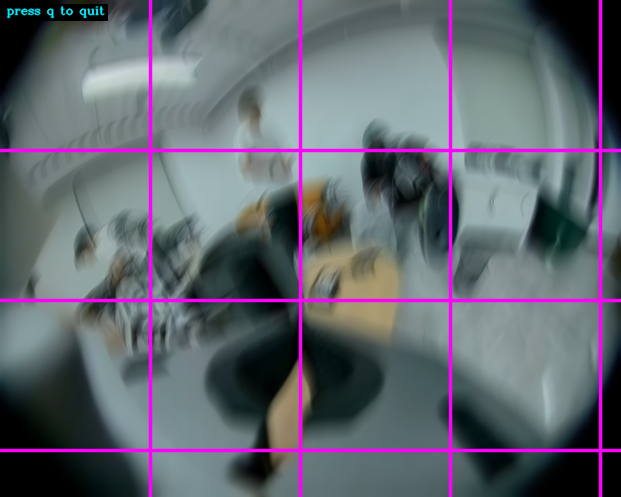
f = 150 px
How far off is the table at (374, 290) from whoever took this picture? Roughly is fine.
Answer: 562 millimetres
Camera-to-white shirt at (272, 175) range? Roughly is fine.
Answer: 1119 millimetres
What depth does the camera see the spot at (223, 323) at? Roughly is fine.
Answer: 226 millimetres
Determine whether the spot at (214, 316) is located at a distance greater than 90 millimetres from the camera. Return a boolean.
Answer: true
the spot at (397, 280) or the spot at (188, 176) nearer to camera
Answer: the spot at (397, 280)
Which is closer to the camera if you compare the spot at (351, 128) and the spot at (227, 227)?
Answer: the spot at (351, 128)
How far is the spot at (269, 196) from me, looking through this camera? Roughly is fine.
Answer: 1196 millimetres
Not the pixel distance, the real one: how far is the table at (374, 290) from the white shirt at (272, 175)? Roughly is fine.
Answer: 1106 millimetres
